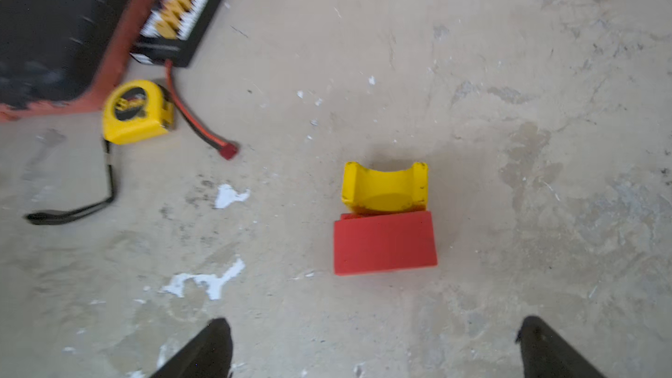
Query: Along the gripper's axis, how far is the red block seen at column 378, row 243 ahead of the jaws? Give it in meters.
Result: 0.081 meters.
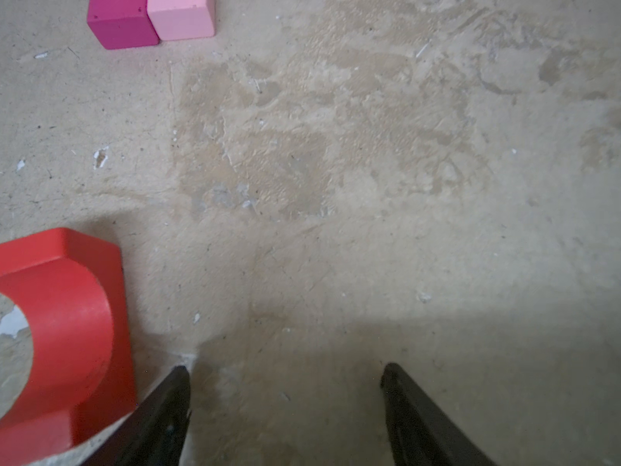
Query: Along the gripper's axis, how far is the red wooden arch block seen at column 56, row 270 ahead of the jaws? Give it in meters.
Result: 0.010 meters.
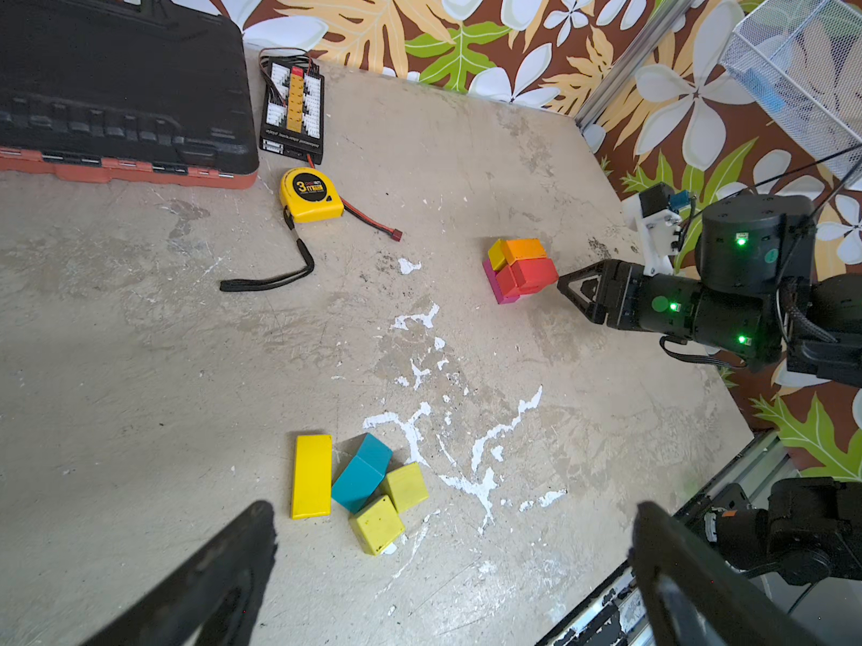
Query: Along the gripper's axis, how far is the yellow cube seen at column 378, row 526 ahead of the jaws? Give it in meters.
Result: 0.127 meters.
